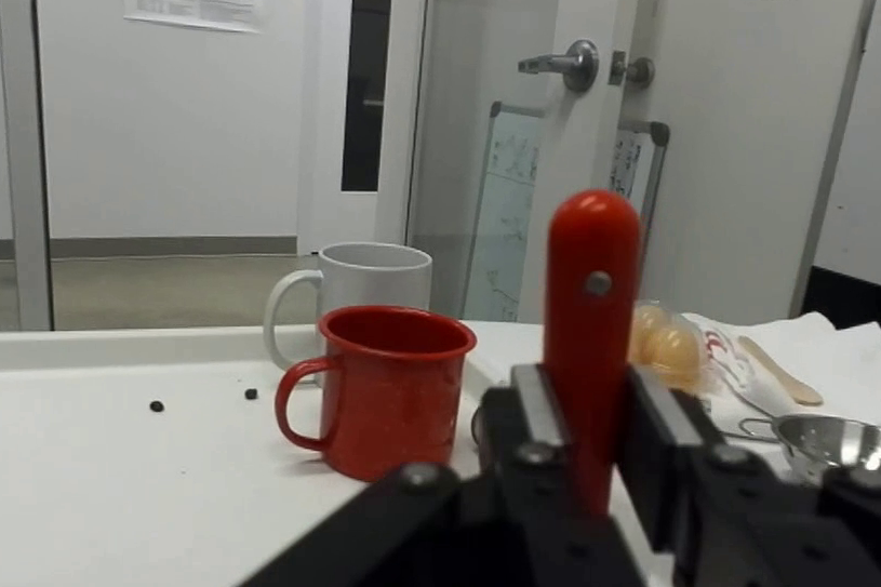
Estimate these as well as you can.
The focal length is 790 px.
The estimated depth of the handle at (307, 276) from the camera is 0.534 meters.
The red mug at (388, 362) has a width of 0.096 meters.
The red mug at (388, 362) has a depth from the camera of 0.411 meters.
